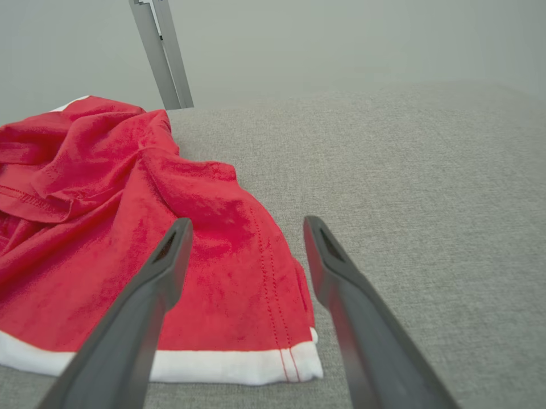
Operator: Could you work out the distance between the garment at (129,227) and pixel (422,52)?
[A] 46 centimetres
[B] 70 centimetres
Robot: B
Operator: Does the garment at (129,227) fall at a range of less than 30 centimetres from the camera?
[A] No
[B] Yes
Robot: B
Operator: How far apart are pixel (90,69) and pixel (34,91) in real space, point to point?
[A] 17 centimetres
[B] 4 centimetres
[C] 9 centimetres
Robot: A
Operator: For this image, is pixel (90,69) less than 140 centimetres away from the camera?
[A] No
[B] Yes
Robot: B
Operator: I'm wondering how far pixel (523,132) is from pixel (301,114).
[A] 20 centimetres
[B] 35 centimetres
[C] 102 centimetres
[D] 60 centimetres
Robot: A
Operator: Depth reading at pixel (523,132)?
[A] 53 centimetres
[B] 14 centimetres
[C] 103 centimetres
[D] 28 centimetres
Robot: D
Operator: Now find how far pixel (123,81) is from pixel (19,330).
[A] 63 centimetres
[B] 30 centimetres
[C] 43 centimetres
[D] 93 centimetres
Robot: A
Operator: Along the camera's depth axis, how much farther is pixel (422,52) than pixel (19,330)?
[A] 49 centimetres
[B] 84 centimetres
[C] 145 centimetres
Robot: A
